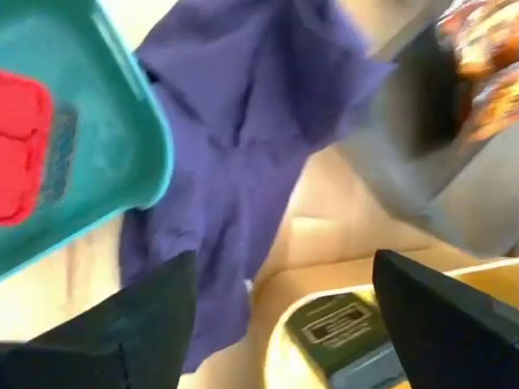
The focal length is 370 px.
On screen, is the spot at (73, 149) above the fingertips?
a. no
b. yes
b.
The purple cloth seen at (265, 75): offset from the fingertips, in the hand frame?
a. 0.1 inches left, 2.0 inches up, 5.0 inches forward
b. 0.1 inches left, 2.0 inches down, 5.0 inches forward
a.
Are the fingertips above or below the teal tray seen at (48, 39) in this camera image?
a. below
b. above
a.
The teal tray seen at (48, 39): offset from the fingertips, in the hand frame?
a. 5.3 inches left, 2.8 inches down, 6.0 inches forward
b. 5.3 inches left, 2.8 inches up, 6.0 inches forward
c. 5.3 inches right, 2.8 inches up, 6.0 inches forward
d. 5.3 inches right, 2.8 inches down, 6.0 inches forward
b.
